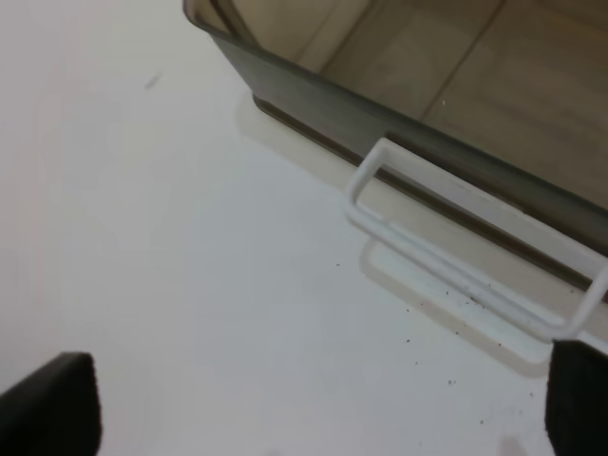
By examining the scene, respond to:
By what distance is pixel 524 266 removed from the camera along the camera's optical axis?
262mm

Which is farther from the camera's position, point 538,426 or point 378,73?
point 378,73

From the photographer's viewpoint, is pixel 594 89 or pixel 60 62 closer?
pixel 594 89

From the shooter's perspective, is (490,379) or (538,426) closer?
(538,426)

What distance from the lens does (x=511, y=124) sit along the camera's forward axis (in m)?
0.281

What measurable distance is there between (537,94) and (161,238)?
0.205 m

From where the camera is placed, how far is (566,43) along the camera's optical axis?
0.284 meters

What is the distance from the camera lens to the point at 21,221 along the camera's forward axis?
341 millimetres

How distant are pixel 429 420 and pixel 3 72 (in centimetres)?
33.2

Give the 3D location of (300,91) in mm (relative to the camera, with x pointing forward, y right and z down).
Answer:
(239, -2, -57)

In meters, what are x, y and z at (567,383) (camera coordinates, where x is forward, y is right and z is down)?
(0.100, 0.045, 0.026)

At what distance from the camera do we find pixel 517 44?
0.290 m

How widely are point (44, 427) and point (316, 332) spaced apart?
0.195 meters

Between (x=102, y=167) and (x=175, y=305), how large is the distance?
0.096 m

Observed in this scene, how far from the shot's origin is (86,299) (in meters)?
0.316

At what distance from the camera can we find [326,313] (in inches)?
11.00

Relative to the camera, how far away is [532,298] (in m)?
0.257
